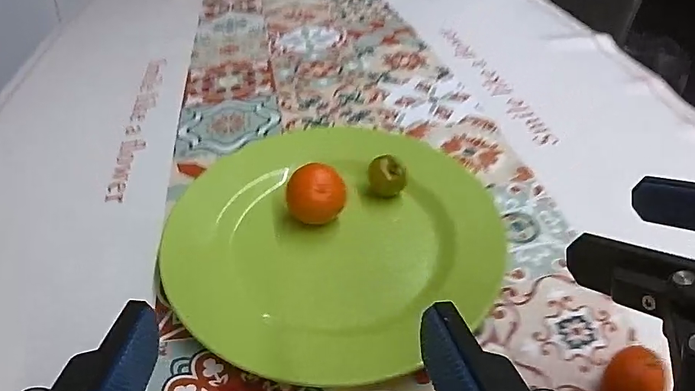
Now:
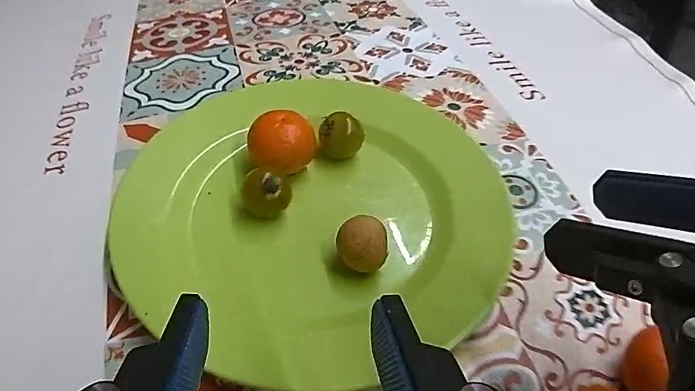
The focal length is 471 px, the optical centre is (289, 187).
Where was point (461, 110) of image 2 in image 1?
[476, 155]
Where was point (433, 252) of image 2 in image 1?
[433, 280]
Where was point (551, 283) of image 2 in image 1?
[542, 309]
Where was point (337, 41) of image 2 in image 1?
[370, 91]
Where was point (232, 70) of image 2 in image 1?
[274, 117]
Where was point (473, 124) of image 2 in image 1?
[485, 167]
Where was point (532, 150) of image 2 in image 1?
[539, 191]
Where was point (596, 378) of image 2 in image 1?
out of view
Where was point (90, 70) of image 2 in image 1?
[147, 112]
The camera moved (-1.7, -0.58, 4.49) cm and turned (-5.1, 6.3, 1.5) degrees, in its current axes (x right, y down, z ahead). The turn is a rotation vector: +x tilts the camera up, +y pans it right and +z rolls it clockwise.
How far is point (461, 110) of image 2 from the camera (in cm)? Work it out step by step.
Same point in image 1: (476, 155)
Lens distortion: too large to triangulate
Depth: about 33.4 cm
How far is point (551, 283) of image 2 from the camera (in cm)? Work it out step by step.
Same point in image 1: (542, 309)
Lens distortion: too large to triangulate
Depth: about 22.6 cm
